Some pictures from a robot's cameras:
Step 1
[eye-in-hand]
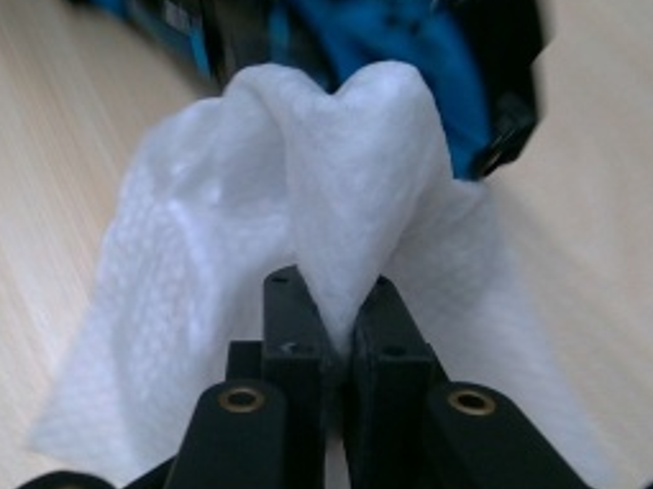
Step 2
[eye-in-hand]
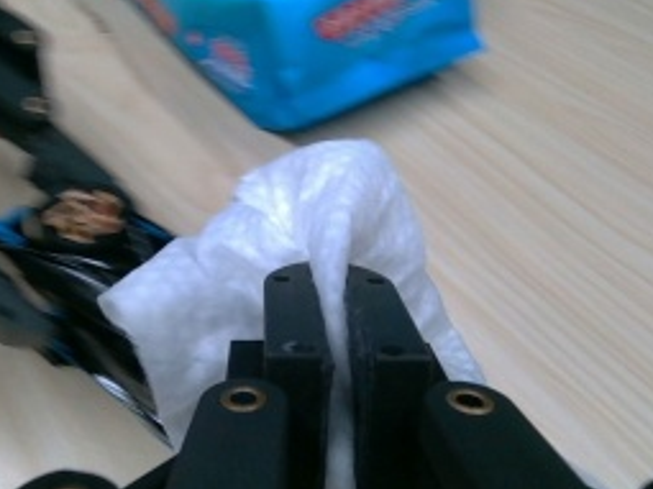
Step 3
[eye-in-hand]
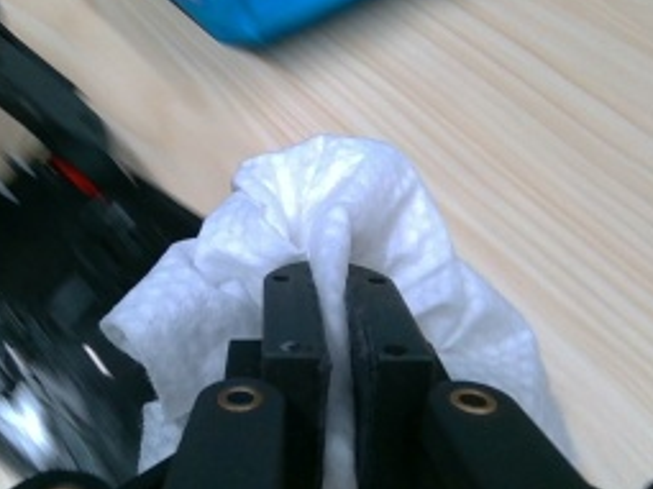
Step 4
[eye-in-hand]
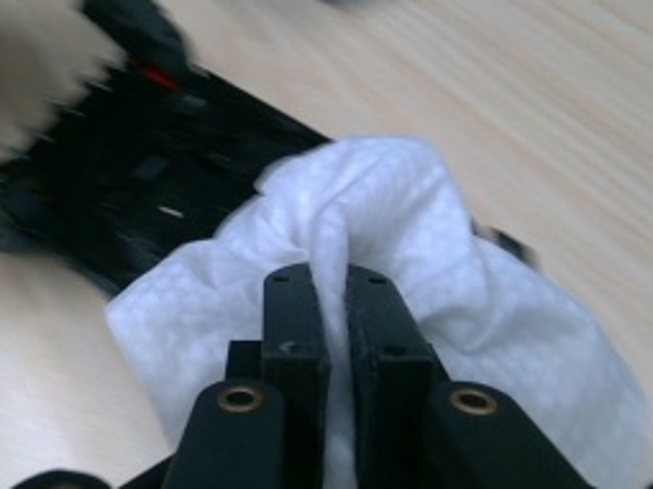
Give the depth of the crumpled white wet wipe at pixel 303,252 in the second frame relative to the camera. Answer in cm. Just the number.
9.8
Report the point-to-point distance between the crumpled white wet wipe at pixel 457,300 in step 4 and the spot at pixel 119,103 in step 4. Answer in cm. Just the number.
11.5
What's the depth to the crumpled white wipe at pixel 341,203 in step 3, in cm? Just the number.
9.3
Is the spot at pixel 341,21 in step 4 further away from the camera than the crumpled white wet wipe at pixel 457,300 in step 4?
yes
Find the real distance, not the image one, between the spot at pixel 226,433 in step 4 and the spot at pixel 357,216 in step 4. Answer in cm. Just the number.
4.6
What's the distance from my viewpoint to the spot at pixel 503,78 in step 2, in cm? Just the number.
30.8
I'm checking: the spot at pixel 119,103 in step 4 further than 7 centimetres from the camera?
yes
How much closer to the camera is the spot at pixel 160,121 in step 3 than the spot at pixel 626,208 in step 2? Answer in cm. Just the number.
5.8
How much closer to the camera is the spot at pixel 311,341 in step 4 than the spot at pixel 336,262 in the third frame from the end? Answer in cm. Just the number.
2.2
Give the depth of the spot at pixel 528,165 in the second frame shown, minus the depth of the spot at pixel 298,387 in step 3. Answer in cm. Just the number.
19.5
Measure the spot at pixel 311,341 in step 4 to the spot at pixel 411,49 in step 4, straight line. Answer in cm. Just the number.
17.1
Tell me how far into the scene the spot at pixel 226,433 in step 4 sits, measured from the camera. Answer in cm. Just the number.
5.9
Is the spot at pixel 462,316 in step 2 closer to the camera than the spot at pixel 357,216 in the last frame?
no
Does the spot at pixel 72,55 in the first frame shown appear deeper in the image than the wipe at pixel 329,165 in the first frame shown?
yes
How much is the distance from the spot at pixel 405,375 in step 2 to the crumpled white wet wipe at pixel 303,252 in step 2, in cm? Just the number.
3.4
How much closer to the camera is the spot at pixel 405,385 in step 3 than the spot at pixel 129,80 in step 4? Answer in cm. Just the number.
9.1
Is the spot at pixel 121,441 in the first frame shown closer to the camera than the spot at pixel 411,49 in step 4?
yes
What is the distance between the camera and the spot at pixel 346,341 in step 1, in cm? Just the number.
8.7
